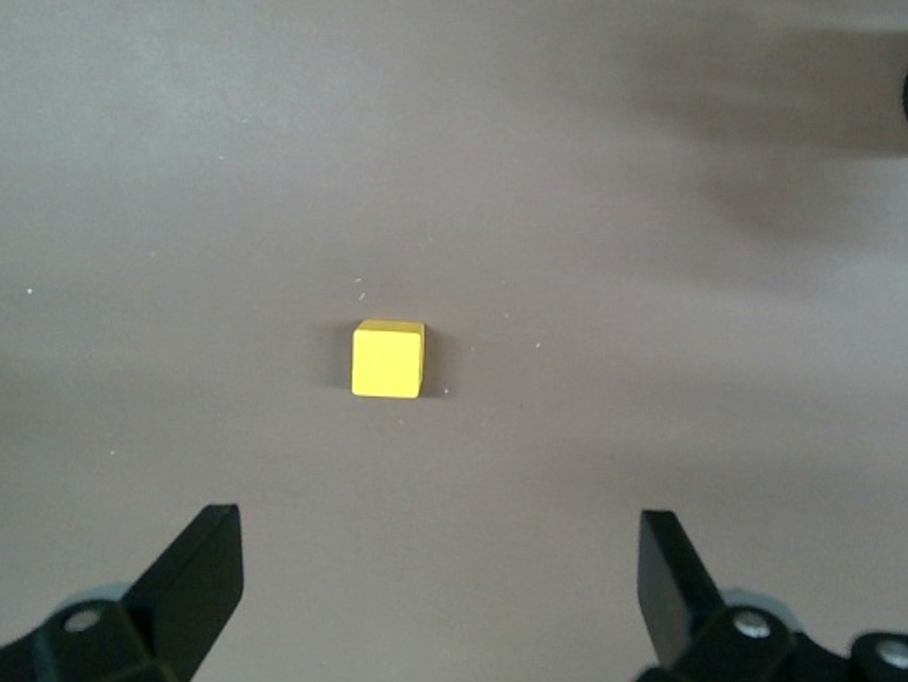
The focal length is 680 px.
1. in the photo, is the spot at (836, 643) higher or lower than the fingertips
Lower
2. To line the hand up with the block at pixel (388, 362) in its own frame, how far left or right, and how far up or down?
0.061 meters to the left, then 0.037 meters down
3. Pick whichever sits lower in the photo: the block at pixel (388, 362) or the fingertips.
The fingertips
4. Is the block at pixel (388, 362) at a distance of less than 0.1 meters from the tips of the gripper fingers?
No
